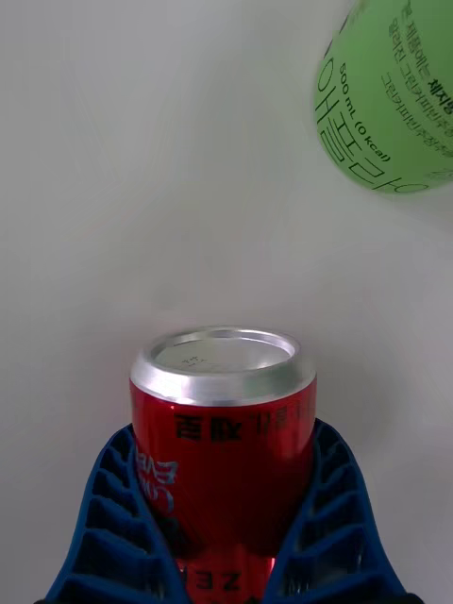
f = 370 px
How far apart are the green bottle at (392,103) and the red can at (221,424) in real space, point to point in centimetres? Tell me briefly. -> Close to 8.7 centimeters.
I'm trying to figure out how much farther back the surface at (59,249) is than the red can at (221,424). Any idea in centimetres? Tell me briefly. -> I'd say 4.4 centimeters.
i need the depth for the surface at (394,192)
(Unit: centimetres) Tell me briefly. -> Approximately 13.4 centimeters.
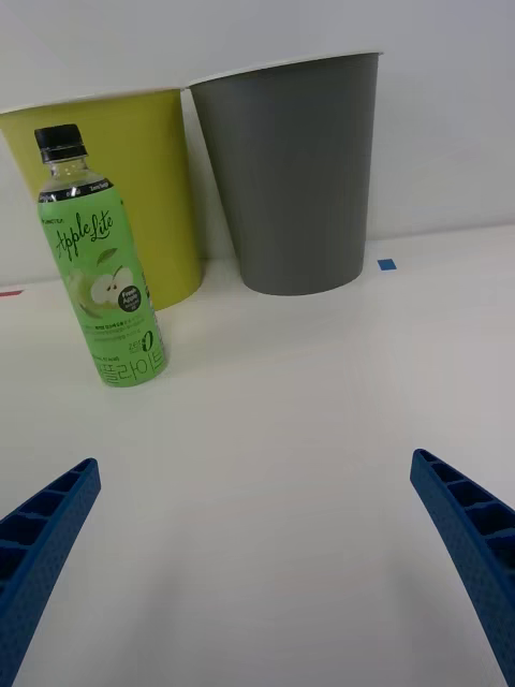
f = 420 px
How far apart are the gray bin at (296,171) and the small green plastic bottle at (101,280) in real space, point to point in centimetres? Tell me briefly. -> Close to 22.0 centimeters.
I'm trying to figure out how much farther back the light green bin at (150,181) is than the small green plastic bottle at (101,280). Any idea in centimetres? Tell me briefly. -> I'd say 11.8 centimeters.
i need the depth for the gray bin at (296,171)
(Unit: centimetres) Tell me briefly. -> Approximately 41.3 centimeters.
